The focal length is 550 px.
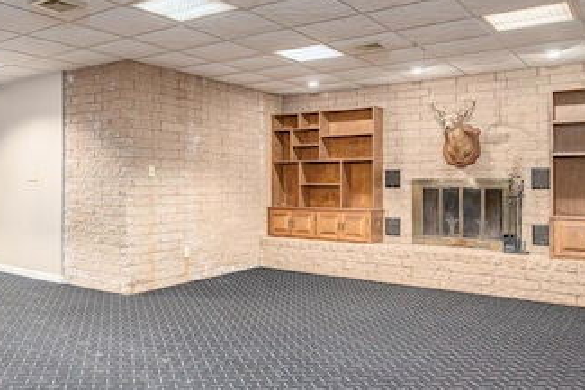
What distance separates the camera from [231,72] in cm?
713

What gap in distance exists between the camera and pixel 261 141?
8792mm

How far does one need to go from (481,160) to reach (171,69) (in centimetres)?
422

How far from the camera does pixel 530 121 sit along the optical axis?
741 cm

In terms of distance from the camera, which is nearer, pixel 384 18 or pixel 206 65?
pixel 384 18

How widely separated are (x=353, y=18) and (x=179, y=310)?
3328 millimetres

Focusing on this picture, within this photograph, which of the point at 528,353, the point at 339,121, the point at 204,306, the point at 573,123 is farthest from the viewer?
the point at 339,121

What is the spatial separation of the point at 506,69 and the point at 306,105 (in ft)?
9.63

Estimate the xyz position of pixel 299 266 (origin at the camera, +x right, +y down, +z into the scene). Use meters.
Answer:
(0.06, 1.06, 8.35)

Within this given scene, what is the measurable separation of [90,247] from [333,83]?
412 cm

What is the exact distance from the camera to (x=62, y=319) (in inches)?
202

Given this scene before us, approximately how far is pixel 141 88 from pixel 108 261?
7.01 feet

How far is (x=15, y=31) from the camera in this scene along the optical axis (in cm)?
481

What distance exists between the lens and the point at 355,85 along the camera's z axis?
825 centimetres

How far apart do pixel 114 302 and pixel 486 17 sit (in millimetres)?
4600

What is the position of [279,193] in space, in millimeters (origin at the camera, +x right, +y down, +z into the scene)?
(-251, -38, 9188)

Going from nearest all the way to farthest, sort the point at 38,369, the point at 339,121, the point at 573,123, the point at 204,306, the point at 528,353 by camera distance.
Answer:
the point at 38,369 → the point at 528,353 → the point at 204,306 → the point at 573,123 → the point at 339,121

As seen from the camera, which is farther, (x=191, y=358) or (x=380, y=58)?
(x=380, y=58)

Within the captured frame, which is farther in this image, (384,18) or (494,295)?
(494,295)

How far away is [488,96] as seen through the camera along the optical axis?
7.62 m

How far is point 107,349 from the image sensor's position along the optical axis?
427 centimetres

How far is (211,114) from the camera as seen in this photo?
25.1ft

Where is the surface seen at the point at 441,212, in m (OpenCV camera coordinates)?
(1.97, 0.23, 7.95)
